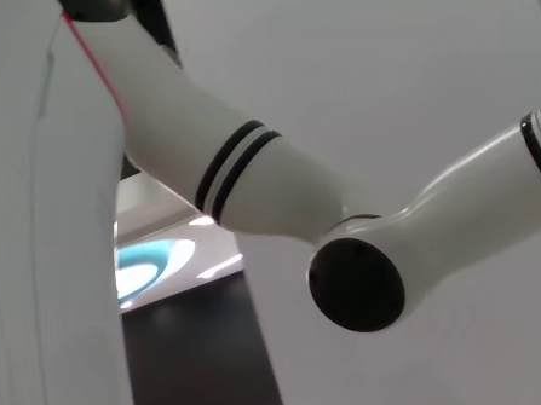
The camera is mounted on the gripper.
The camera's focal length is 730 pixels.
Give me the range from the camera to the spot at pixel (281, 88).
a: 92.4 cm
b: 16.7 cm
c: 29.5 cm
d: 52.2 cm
a
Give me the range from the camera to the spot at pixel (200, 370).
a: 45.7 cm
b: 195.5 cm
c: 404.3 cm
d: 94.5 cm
c
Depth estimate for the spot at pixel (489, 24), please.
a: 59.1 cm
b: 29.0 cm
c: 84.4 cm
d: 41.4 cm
c
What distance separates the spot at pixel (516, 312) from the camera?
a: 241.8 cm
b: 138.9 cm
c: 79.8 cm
c
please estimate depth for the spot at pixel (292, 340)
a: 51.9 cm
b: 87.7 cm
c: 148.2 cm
b
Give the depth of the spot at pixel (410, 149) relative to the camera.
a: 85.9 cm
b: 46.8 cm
a
